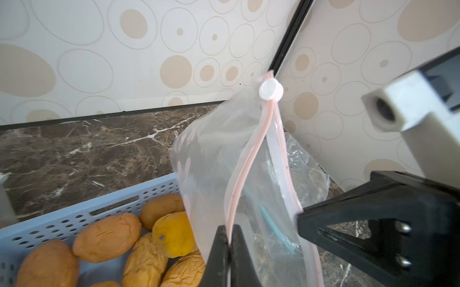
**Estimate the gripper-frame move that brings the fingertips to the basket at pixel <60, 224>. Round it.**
Left by 23 cm, down by 11 cm and forward by 9 cm

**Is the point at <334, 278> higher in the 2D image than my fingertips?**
No

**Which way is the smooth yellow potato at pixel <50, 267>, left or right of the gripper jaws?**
Left

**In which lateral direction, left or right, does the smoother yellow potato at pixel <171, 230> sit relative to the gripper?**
Left

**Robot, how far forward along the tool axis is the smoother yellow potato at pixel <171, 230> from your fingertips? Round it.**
9 cm

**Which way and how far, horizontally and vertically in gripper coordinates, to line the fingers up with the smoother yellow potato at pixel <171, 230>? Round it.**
Left by 8 cm and down by 12 cm

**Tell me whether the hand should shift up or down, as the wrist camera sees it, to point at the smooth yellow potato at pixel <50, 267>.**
Down

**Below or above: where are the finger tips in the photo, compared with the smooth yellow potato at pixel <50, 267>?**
Above

